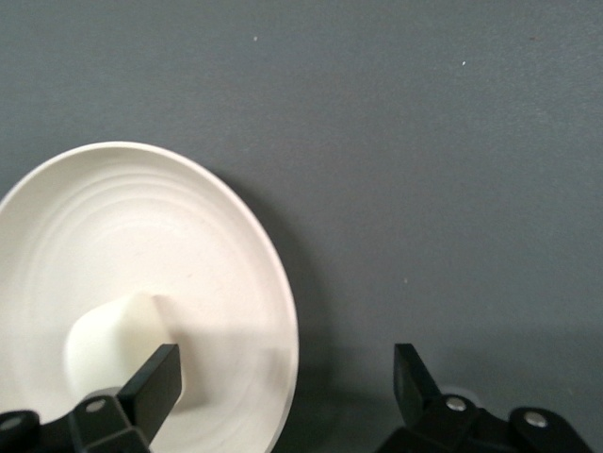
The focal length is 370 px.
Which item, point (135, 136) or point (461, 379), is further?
point (135, 136)

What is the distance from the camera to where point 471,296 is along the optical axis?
17.8cm

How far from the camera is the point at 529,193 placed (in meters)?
0.17

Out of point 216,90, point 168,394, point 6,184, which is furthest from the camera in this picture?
point 6,184

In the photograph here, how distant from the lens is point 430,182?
18.2 centimetres

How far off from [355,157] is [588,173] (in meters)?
0.11

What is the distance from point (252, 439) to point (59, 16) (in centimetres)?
27.3

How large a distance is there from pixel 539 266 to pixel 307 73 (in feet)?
0.50

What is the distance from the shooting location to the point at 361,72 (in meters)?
0.19

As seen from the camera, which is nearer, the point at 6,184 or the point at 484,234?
the point at 484,234

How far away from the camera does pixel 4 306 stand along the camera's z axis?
221 millimetres

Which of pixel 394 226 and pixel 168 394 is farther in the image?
pixel 394 226

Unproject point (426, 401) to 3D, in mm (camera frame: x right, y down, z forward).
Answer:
(38, 54, 112)

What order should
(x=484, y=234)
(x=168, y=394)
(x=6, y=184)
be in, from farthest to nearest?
(x=6, y=184) → (x=484, y=234) → (x=168, y=394)

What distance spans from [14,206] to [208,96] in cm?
12.8

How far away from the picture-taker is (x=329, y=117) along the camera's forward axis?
19.2cm

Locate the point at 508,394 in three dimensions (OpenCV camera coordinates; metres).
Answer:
(0.099, 0.080, 0.175)

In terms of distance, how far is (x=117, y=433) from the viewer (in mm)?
90

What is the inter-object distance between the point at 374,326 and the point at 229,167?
0.381 feet

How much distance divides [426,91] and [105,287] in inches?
8.28

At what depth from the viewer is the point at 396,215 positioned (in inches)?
7.30

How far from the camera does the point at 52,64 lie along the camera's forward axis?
0.23 m

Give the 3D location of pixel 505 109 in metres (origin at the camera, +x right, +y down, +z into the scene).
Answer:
(0.097, -0.057, 0.175)
